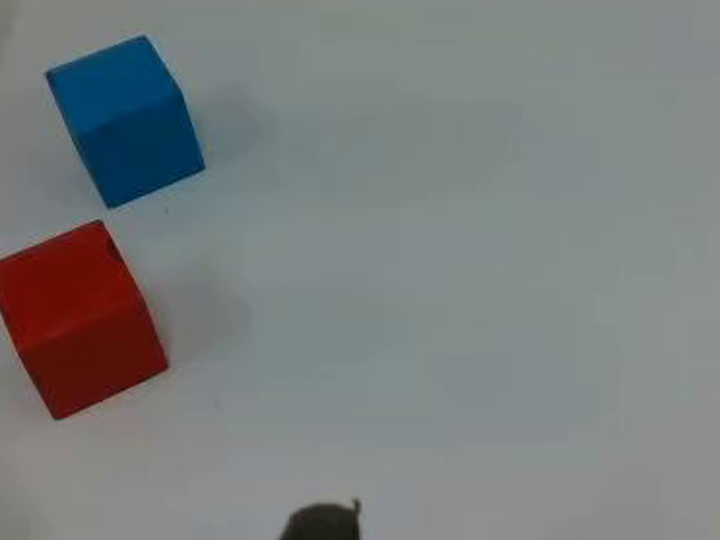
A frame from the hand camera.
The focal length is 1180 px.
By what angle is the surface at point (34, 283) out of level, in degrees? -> 1
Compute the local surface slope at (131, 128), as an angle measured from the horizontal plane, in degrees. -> 89
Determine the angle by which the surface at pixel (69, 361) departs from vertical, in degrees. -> 0
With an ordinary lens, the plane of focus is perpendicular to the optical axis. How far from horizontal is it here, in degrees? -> 41
